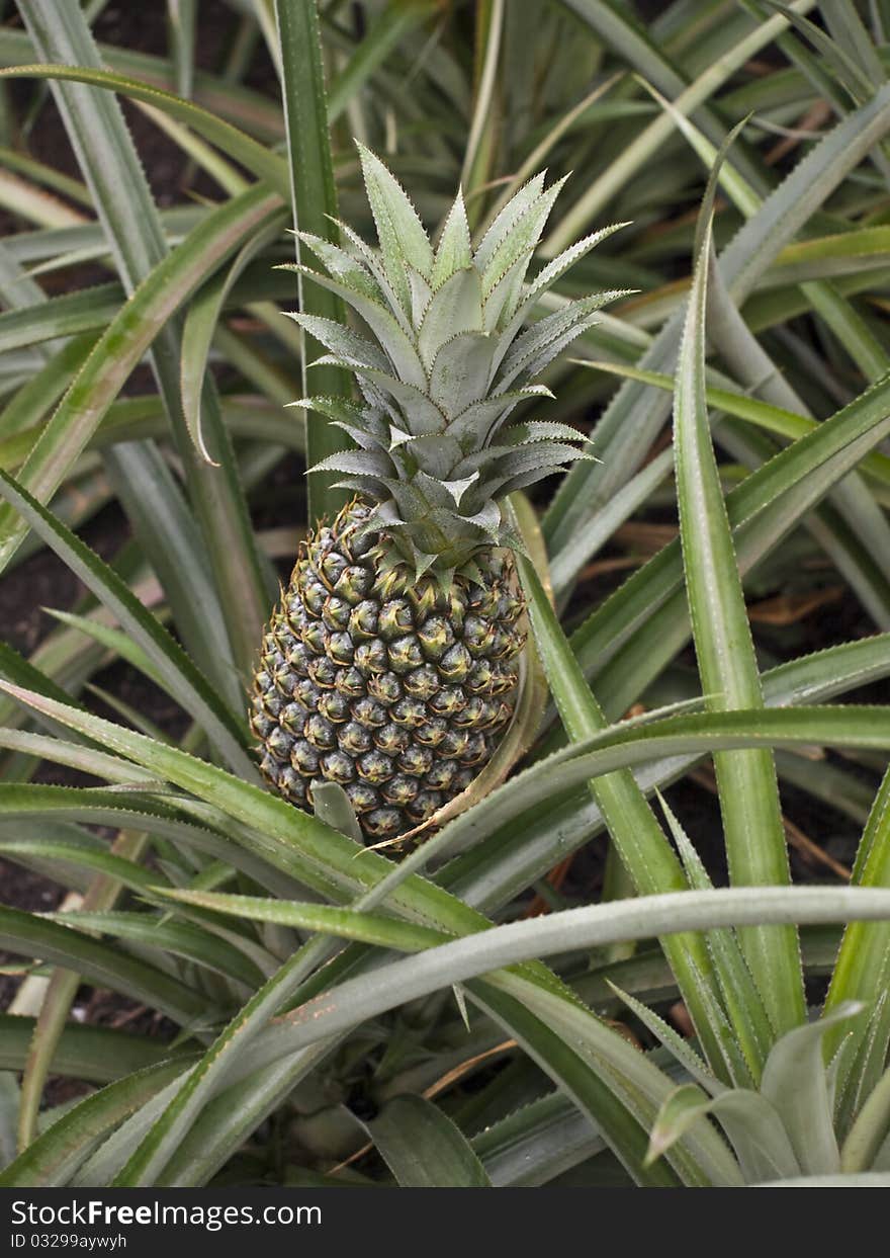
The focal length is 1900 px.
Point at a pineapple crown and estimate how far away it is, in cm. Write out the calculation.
Location: (443, 367)
Endpoints: (439, 575), (458, 194)
Span in pixels = √((458 - 439)² + (575 - 194)²) = 381 px
Real span ≈ 16.7 cm
Distance = focal length · real span / span in pixels = 1900 · 16.7 / 381 = 83.3 cm
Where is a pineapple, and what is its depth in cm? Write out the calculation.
Location: (418, 510)
Endpoints: (362, 832), (458, 192)
Span in pixels = √((458 - 362)² + (832 - 192)²) = 647 px
Real span ≈ 29.2 cm
Distance = focal length · real span / span in pixels = 1900 · 29.2 / 647 = 85.7 cm
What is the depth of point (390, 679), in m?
0.867
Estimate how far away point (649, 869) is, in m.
0.848
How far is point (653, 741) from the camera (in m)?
0.772
